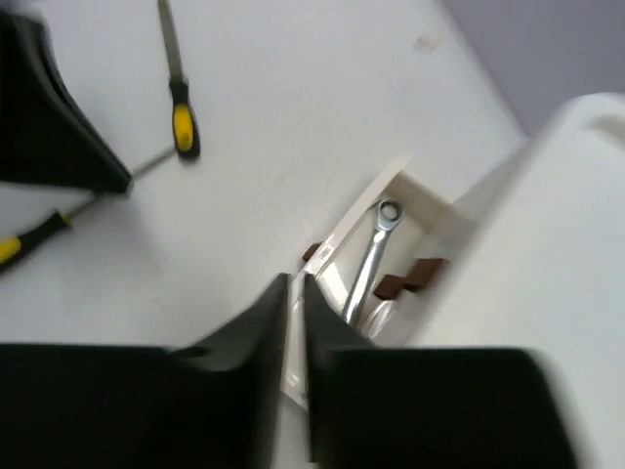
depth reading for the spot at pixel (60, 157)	0.249 m
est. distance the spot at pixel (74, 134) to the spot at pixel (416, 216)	0.333 m
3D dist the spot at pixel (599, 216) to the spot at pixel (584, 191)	0.016 m
